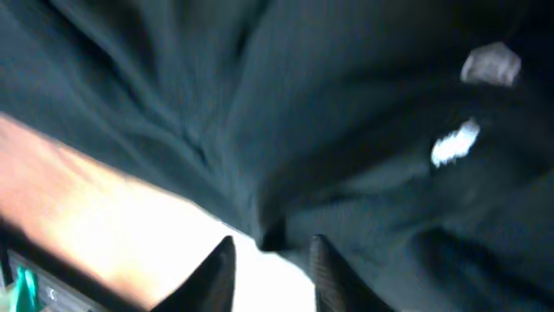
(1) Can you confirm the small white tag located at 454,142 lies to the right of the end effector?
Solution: yes
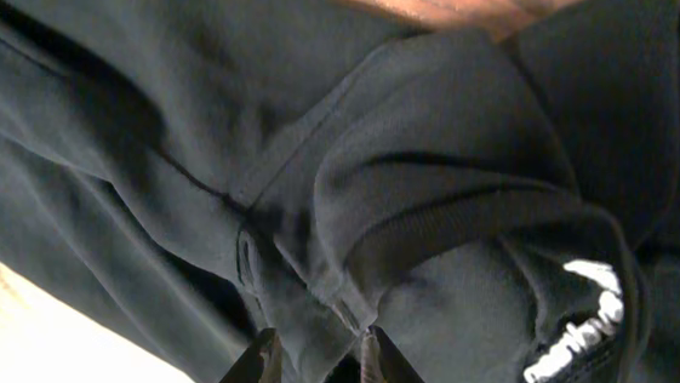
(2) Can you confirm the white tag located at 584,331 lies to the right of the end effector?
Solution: yes
